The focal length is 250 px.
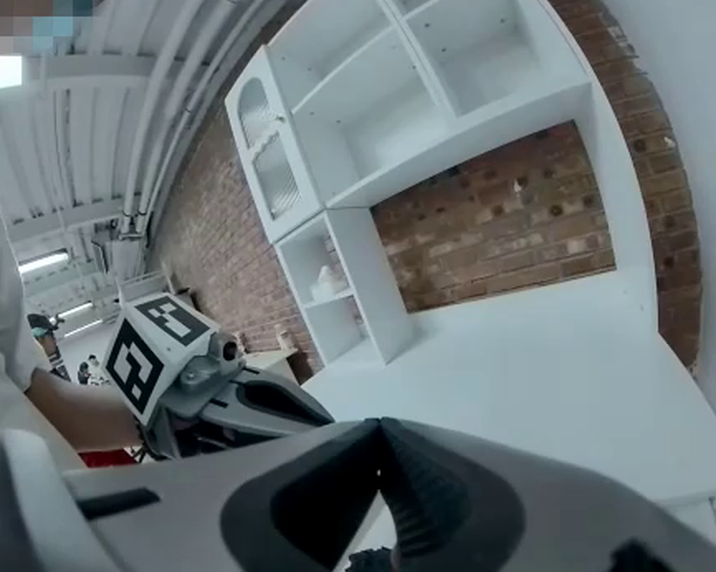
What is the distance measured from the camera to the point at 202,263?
2105mm

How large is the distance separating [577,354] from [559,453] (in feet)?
0.851

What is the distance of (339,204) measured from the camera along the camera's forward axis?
734mm

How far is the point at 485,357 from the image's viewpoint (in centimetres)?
56.9

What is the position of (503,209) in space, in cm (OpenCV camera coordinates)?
(46.7, -25.3, 71.4)

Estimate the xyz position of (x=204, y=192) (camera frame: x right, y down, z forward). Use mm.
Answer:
(-1235, -745, 1787)

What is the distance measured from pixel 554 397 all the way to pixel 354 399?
48.3 centimetres

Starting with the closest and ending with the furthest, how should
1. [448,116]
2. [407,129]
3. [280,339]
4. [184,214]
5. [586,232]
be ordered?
[448,116], [586,232], [407,129], [280,339], [184,214]

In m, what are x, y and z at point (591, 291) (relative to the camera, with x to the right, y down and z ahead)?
(0.639, 0.013, 0.525)

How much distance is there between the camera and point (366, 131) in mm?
831

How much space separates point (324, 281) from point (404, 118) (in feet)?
2.033

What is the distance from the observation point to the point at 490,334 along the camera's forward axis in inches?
26.10

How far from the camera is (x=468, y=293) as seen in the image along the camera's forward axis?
86.2 cm

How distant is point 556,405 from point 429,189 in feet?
2.491

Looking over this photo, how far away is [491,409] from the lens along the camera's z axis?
0.400 m

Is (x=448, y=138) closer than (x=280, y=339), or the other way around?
(x=448, y=138)

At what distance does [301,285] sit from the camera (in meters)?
0.942

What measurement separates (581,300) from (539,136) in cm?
50.4

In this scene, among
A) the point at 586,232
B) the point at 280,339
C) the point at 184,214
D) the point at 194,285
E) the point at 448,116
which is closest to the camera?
the point at 448,116

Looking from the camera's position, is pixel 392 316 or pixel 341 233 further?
pixel 392 316

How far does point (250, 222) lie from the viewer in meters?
1.508

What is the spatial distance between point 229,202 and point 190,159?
0.780m
